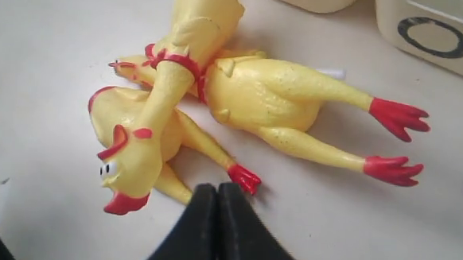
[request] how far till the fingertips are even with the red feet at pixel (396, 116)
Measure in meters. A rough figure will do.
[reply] Roughly 0.18 m.
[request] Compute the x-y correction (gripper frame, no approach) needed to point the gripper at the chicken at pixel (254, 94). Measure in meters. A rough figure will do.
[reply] Right: 0.04 m, down: 0.05 m.
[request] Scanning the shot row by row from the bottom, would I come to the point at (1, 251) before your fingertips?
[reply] Yes.
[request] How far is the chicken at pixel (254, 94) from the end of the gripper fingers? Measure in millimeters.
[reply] Roughly 264 mm.
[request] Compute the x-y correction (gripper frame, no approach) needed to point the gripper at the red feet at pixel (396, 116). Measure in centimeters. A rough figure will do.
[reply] Right: 14 cm, down: 4 cm.
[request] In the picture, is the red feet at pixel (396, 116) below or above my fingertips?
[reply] Above.
